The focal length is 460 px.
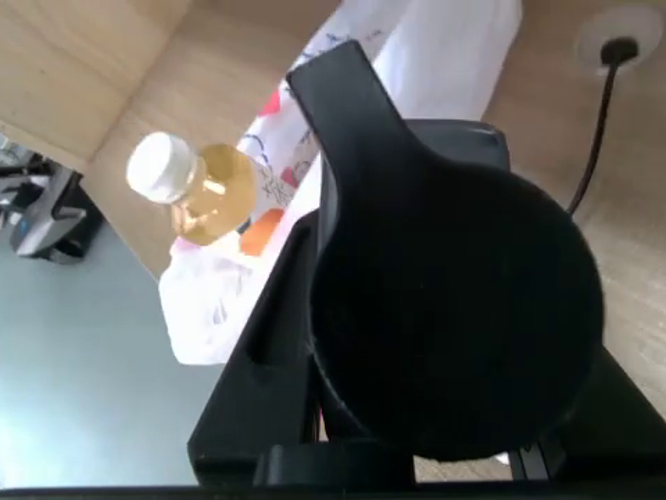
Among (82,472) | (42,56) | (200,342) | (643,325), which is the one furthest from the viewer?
(82,472)

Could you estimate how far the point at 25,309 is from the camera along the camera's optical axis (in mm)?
2180

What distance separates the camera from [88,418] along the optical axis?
166.2 centimetres

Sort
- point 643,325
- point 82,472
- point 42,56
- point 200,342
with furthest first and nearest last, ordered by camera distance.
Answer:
point 82,472 → point 42,56 → point 200,342 → point 643,325

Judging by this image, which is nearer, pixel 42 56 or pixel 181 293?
pixel 181 293

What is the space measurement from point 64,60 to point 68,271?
1733mm

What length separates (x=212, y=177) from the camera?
27.4 cm

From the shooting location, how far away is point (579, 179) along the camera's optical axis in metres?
0.299

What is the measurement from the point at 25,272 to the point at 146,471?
1418mm

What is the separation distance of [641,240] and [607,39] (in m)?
0.163

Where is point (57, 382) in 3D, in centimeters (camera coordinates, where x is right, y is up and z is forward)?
(-108.8, -52.6, 183.6)

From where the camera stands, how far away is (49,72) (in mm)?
611

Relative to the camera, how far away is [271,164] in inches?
14.74

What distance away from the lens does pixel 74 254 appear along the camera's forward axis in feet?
6.766

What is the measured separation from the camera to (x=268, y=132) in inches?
14.29

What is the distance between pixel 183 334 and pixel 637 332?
30.8cm

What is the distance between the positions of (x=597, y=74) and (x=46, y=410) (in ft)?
6.979

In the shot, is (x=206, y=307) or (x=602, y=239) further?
(x=206, y=307)

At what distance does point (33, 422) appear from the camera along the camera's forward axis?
182.7cm

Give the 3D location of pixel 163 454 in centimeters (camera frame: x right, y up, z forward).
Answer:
(-52.2, -63.2, 141.6)

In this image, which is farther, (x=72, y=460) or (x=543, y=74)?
(x=72, y=460)

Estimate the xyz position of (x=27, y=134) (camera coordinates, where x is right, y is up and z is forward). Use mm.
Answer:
(-417, 159, 634)

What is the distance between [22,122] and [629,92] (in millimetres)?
705
